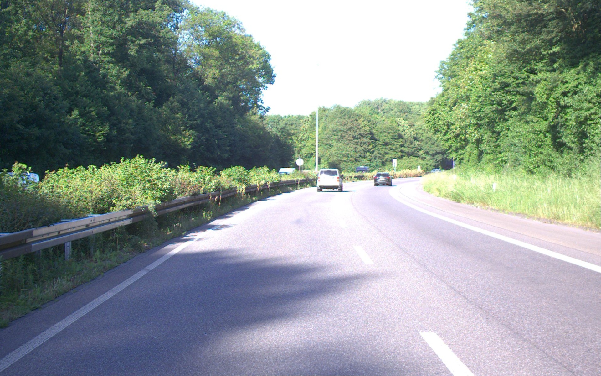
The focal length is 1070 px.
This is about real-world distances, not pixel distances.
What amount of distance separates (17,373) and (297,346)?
248 cm

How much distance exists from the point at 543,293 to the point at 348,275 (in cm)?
314

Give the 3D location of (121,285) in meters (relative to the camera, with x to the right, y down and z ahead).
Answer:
(-2.35, 1.34, 14.26)

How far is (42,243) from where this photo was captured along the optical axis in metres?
13.8

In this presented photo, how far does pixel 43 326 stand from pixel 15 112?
192 feet

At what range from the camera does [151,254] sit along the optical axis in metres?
19.3

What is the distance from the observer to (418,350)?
366 inches

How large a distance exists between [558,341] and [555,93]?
3947cm

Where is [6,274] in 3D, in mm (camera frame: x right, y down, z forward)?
(-3597, 1099, 13230)

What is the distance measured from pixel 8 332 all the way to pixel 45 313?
4.34 feet

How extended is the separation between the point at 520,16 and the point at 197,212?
23924 millimetres

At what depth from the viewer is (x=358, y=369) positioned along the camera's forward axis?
8346mm

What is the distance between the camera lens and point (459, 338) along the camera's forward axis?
995cm

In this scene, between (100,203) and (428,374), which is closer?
(428,374)

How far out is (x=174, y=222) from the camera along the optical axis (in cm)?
2801

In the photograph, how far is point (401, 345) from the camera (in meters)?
9.48

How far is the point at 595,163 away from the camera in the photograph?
46230mm

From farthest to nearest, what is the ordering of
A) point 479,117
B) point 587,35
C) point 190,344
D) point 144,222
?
point 479,117 > point 587,35 > point 144,222 > point 190,344

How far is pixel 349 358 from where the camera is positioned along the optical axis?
29.1ft

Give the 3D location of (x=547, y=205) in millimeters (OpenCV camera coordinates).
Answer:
(8465, 719, 36476)

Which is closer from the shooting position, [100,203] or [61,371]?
[61,371]

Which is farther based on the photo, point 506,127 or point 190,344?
point 506,127

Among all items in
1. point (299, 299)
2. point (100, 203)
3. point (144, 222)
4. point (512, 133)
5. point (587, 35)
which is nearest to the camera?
point (299, 299)
